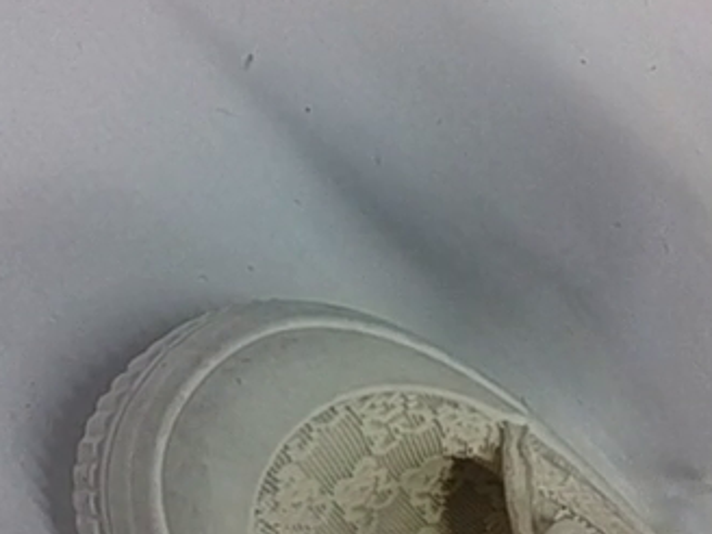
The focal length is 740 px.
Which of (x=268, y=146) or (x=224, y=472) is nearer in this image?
(x=224, y=472)

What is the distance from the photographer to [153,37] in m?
0.212

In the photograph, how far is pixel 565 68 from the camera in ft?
0.888

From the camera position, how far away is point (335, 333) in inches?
5.53

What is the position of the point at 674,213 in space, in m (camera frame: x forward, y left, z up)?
(0.262, -0.120, 0.022)

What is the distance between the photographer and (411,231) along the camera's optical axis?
0.216m

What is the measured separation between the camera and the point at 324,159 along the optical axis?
0.215 m

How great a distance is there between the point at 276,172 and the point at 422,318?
0.058 meters

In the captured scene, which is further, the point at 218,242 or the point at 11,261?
the point at 218,242

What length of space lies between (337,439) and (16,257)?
0.098 m

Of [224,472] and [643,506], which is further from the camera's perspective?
[643,506]

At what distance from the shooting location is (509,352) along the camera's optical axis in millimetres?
211

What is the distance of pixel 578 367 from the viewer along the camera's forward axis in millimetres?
218

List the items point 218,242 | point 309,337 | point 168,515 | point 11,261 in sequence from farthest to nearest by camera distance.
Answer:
point 218,242 > point 11,261 > point 309,337 > point 168,515

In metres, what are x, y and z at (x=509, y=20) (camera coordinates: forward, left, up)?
(0.270, -0.057, 0.096)

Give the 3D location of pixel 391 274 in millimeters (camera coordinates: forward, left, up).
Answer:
(208, -10, -2)

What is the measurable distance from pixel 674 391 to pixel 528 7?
158 millimetres

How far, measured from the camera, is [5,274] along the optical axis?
0.170m

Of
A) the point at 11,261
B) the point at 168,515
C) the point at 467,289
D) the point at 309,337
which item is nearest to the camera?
the point at 168,515

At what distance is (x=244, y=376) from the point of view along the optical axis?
12.8 cm

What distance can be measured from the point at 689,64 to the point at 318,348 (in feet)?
0.846

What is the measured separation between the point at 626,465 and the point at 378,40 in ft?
0.524

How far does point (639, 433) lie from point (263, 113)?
5.96 inches
